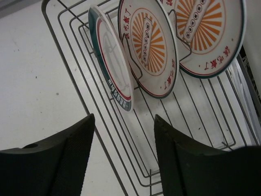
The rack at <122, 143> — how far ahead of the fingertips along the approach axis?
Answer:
3.1 in
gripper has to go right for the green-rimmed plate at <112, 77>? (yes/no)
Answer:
No
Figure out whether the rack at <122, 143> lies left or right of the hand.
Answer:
Left
